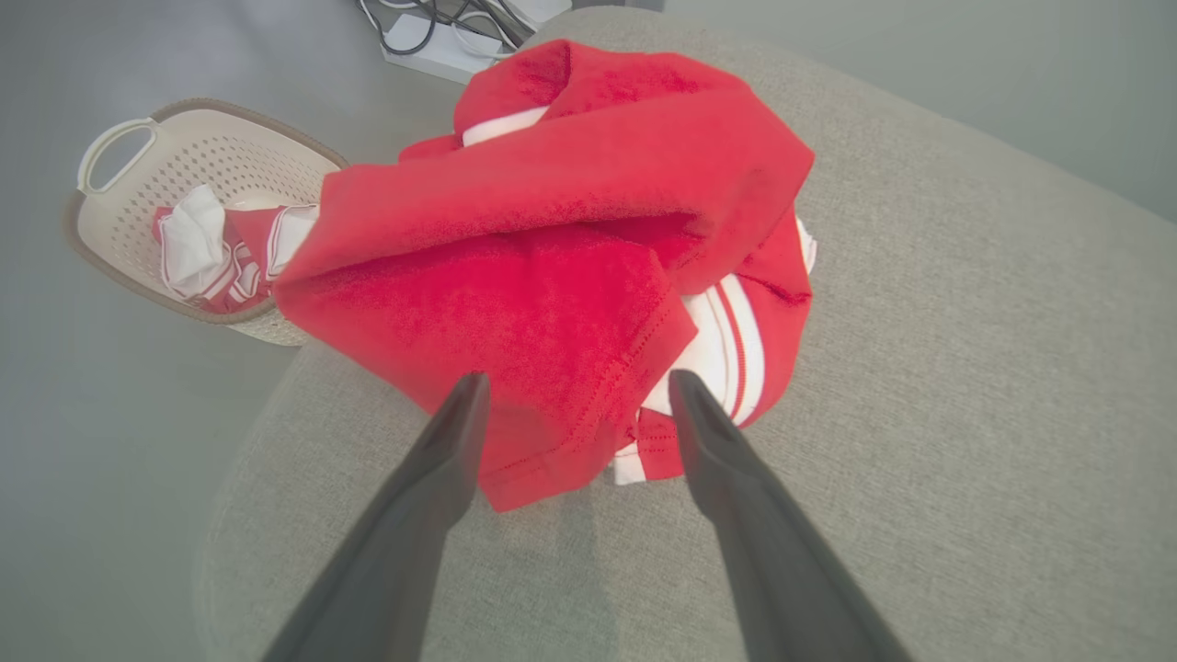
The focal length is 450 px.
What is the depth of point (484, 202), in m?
0.13
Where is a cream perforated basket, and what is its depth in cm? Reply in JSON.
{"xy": [218, 145], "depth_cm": 57.1}
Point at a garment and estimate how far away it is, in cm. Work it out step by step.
Location: (504, 256)
Endpoints: (400, 388), (786, 127)
Size in pixels = sqrt((786 - 400)^2 + (388 - 127)^2) = 466 px
Real size ≈ 16.1 cm
Distance = focal length * real size / size in pixels = 450 * 16.1 / 466 = 15.5 cm
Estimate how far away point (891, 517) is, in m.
0.20
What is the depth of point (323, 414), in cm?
21.7
